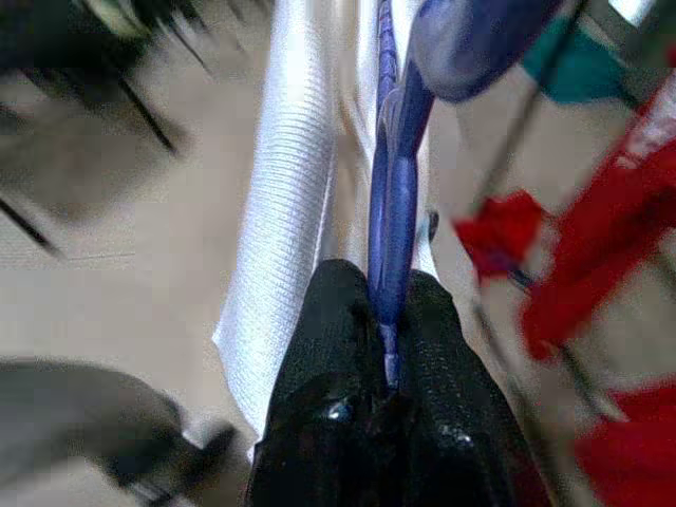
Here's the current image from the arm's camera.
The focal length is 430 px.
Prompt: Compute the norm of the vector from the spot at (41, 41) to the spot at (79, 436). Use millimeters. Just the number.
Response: 873

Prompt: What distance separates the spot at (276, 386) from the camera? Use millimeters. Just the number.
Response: 63

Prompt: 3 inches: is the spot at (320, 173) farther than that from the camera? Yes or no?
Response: Yes.

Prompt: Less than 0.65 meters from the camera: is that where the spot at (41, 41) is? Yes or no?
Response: No.

